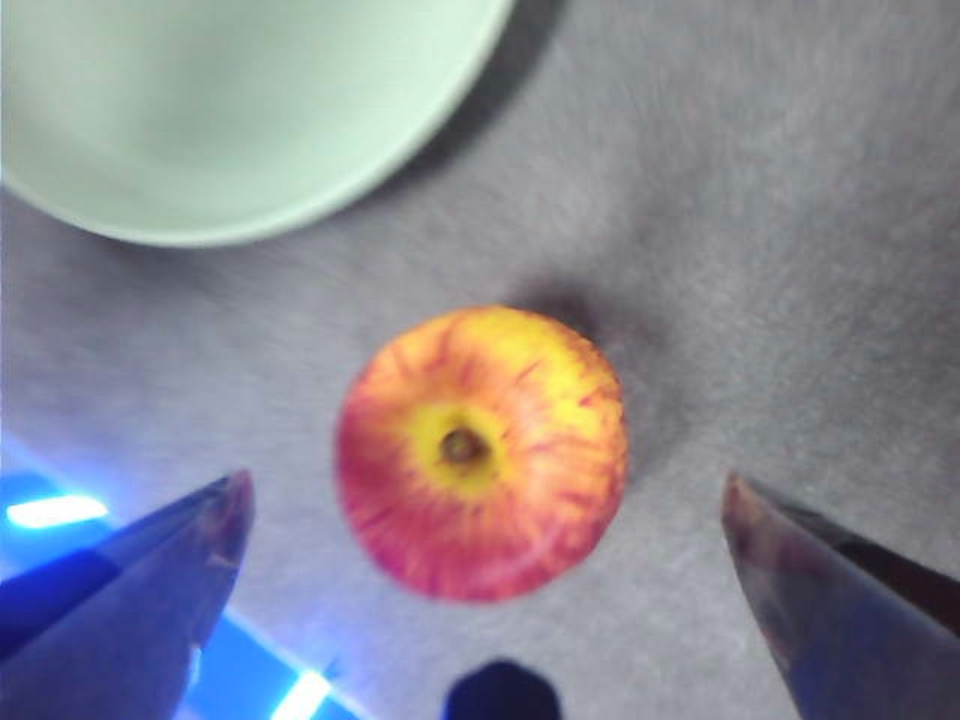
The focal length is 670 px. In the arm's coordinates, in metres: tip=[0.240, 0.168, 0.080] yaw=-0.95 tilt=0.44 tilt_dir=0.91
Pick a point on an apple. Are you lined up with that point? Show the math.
Apple: pixel (482, 434)
Spot straight below the gripper: (495, 483)
Error right in the image ≈ -0.004 m
Error up in the image ≈ 0.010 m
Image right, in the arm's axes = (cos(yaw), sin(yaw)) = (cos(-0.95), sin(-0.95)) = (0.582, -0.813)
Image up, in the arm's axes = (-sin(yaw), cos(yaw)) = (0.813, 0.582)
Move = error right * image right + error up * image up = -0.004 * (0.582, -0.813) + 0.010 * (0.813, 0.582) = (0.006, 0.009) m
Target = tip + move = (0.240, 0.168) + (0.006, 0.009) = (0.246, 0.177) m
Distance to move = sqrt(0.006^2 + 0.009^2) = 0.011 m
Lined up (within 0.02 m)? 0.011 < 0.02, so yes
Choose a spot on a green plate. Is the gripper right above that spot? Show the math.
Green plate: pixel (171, 120)
Spot straight below the gripper: (495, 483)
Error right in the image ≈ -0.116 m
Error up in the image ≈ 0.106 m
Image right, in the arm's axes = (cos(yaw), sin(yaw)) = (cos(-0.95), sin(-0.95)) = (0.582, -0.813)
Image up, in the arm's axes = (-sin(yaw), cos(yaw)) = (0.813, 0.582)
Move = error right * image right + error up * image up = -0.116 * (0.582, -0.813) + 0.106 * (0.813, 0.582) = (0.019, 0.156) m
Target = tip + move = (0.240, 0.168) + (0.019, 0.156) = (0.259, 0.324) m
Distance to move = sqrt(0.019^2 + 0.156^2) = 0.157 m
Lined up (within 0.02 m)? 0.157 >= 0.02, so no
